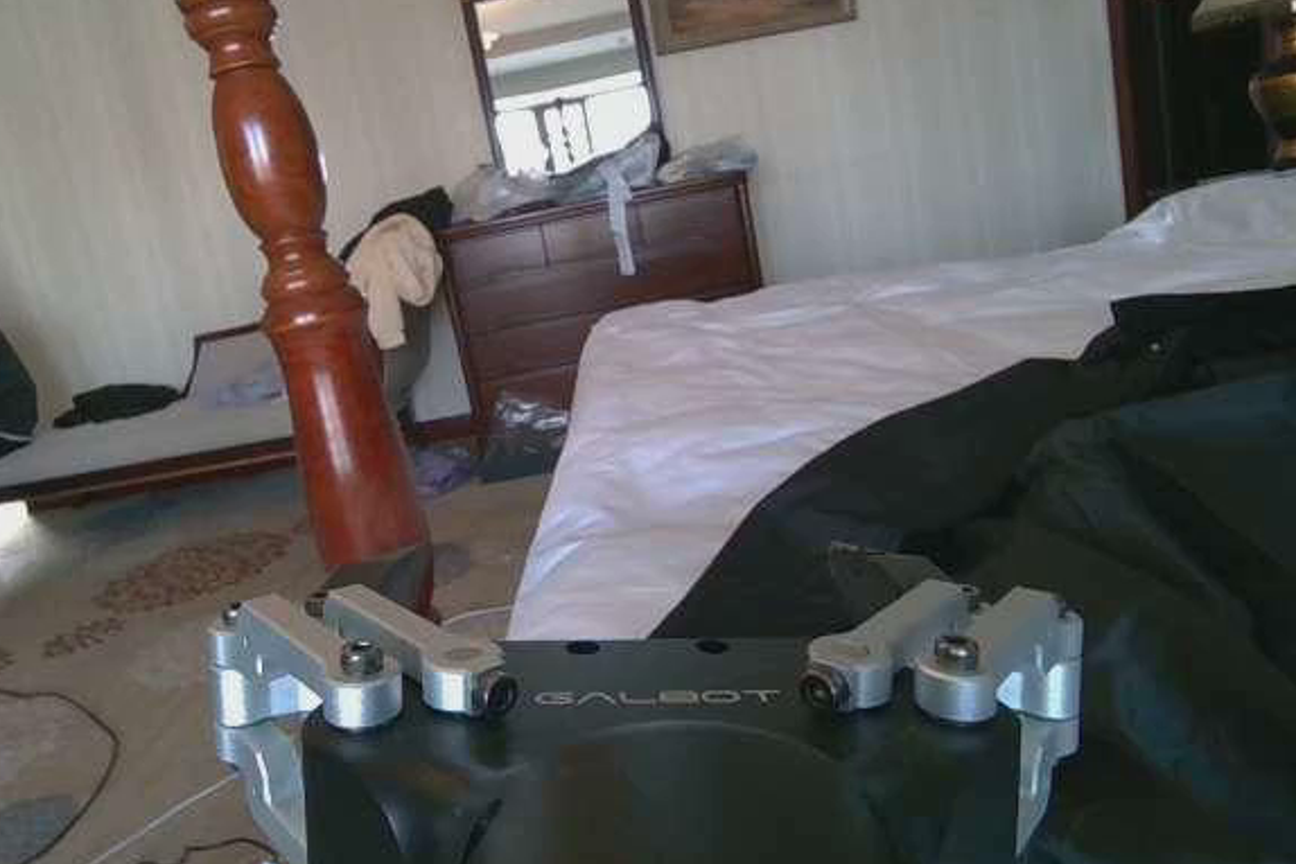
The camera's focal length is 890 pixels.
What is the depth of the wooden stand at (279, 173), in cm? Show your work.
Actual size ≈ 7.3 cm
Opposite edges: (228, 188), (317, 163)
Size in the image = √((317 - 228)² + (188 - 163)²) = 92 px
Distance = focal length × actual size / size in the image = 890 × 7.3 / 92 = 70.6 cm
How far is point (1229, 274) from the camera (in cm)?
116.8
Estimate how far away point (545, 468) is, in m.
3.099
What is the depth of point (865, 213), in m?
3.724
